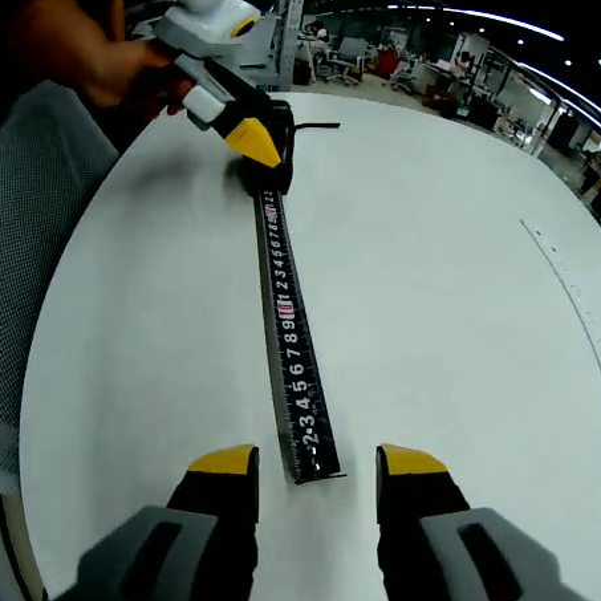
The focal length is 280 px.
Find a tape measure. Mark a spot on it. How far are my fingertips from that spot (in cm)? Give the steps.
Where the fingertips would meet: pixel (328, 444), depth ≈ 12.5 cm
Tape measure: pixel (305, 431), depth ≈ 13.3 cm
Forward = object depth - fingertip depth = 13.3 - 12.5 = 0.8 cm
Right of the fingertips ≈ -1.1 cm
Down from the fingertips ≈ -0.4 cm
Straight-line distance = √(forward² + right² + down²) = √(0.8² + (-1.1)² + (-0.4)²) = 1.4 cm
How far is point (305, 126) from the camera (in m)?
0.353
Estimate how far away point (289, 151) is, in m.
0.220
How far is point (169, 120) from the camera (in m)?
0.349
